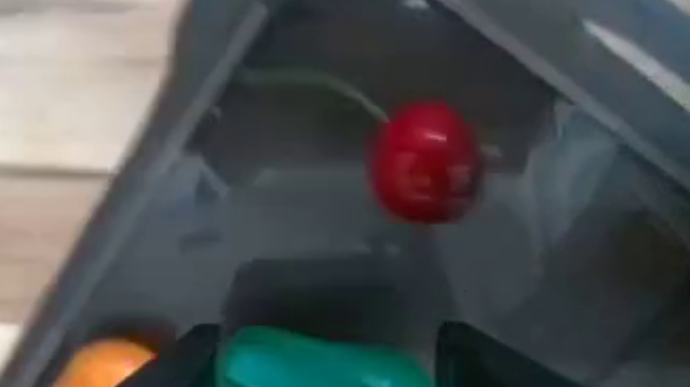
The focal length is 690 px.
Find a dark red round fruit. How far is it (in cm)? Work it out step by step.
Position in the image: (426, 155)
Endpoints: (426, 100), (426, 223)
Size in pixels = 223 - 100 = 123 px
Physical size ≈ 2.6 cm
Depth = focal length × physical size / size in pixels = 690 × 2.6 / 123 = 14.6 cm
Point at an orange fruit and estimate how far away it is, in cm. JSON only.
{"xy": [106, 360], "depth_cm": 16.2}
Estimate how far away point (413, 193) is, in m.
0.146
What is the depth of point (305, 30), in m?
0.145
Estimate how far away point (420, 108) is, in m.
0.146
